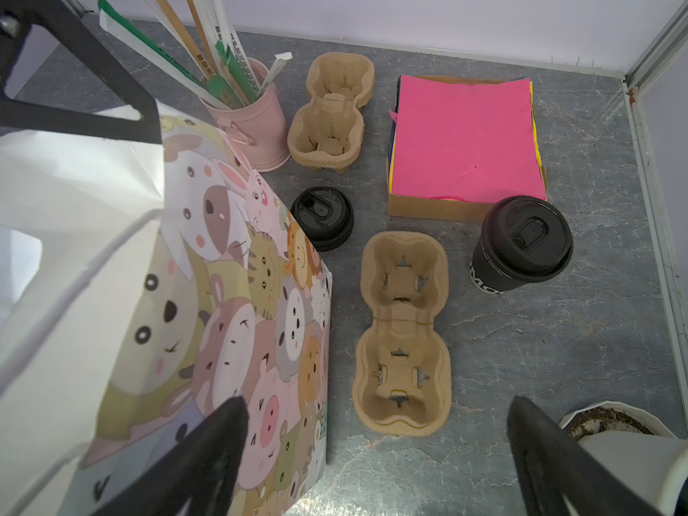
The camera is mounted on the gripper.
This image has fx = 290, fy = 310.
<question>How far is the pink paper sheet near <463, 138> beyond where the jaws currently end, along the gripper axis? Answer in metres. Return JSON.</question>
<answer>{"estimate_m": 0.388}</answer>
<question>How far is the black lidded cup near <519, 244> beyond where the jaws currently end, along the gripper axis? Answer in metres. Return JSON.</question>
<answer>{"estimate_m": 0.201}</answer>
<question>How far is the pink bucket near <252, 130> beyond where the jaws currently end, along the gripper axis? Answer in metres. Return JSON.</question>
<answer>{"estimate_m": 0.355}</answer>
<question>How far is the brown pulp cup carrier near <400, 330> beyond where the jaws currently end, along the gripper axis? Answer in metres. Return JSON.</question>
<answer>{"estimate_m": 0.199}</answer>
